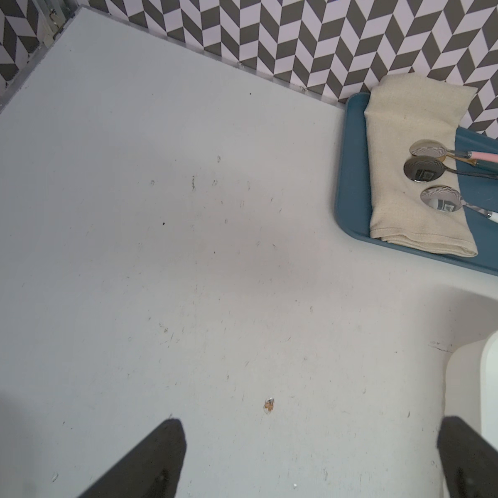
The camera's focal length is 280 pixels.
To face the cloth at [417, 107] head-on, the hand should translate 18.4 centimeters right and 8.7 centimeters up.
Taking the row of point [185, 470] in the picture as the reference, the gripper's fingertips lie above it.
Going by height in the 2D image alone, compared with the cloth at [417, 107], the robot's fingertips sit lower.
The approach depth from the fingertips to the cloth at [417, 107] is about 38.1 centimeters.
